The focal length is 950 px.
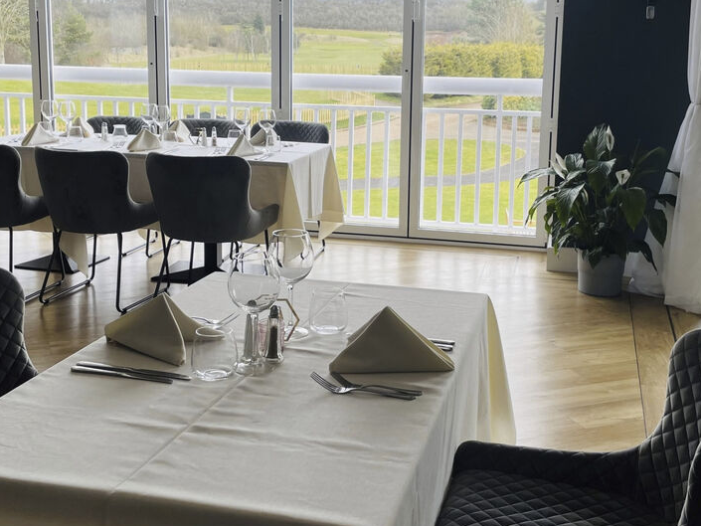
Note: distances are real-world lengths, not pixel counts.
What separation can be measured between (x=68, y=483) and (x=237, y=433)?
11.6 inches

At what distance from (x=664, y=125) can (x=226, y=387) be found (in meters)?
4.36

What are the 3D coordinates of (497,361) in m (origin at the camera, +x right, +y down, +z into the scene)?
(0.40, 0.26, 2.55)

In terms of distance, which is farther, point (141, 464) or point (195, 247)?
point (195, 247)

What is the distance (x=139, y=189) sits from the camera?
5.02 meters

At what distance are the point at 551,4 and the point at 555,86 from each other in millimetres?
507

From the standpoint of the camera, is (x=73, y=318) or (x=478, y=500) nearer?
(x=478, y=500)

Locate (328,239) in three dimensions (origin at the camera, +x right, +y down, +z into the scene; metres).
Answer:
(-0.15, -0.16, 6.45)

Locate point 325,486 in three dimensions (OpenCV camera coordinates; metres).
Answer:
(-0.04, 0.34, 1.43)

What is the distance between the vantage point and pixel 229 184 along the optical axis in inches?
178

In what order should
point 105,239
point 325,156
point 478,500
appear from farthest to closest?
point 105,239 > point 325,156 > point 478,500

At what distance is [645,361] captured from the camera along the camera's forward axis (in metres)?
4.15

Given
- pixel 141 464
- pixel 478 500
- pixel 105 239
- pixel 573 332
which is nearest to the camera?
pixel 141 464

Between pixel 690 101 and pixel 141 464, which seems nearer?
pixel 141 464

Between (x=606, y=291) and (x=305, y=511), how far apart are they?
410 centimetres

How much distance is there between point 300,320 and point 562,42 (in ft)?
12.9

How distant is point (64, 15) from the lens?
6915 mm

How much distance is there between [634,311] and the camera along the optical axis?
194 inches

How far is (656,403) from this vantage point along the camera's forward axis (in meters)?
3.64

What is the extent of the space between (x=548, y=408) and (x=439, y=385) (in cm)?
184

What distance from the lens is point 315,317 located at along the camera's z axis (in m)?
2.14

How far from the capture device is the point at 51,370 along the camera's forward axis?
1899 mm

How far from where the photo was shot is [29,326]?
14.8ft
